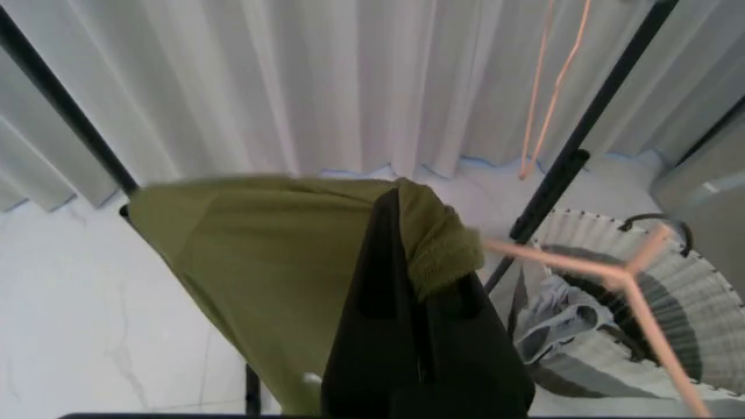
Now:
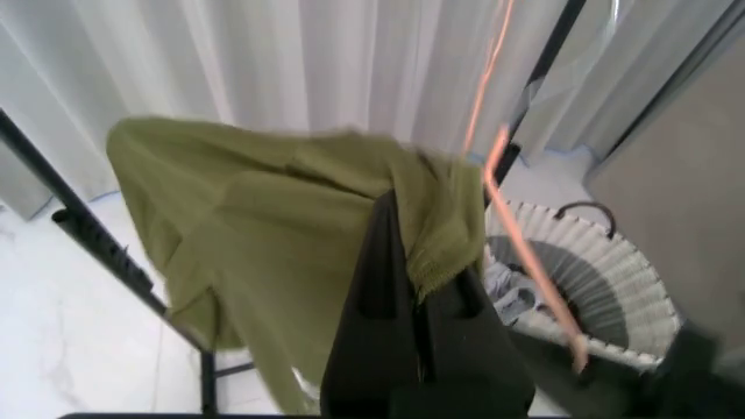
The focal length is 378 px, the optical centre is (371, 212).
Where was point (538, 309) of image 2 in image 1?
[599, 329]
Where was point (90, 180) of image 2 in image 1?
[153, 176]
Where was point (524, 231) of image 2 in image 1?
[584, 241]
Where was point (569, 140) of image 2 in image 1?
[636, 144]
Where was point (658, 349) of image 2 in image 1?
[740, 384]
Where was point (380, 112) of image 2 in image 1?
[432, 111]
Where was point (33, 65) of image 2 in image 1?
[107, 64]
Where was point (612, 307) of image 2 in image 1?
[682, 331]
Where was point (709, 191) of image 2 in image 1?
out of view
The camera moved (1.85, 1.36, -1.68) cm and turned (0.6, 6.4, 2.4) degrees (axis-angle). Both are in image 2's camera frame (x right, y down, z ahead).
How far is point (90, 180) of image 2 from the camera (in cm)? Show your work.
In image 1: (153, 176)
Lens distortion: small
With the camera's turn undone = (153, 176) rotated by (-0.6, -6.4, -2.4) degrees = (91, 188)
Disparity in y = 188 - 180 = 8 px, too small to triangulate
Depth ≈ 134.9 cm
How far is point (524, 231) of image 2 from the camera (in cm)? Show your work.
In image 1: (584, 241)
Lens distortion: small
With the camera's turn undone = (584, 241) rotated by (-0.6, -6.4, -2.4) degrees = (533, 236)
Disparity in x = 533 - 524 = 9 px, too small to triangulate
Depth ≈ 107.6 cm
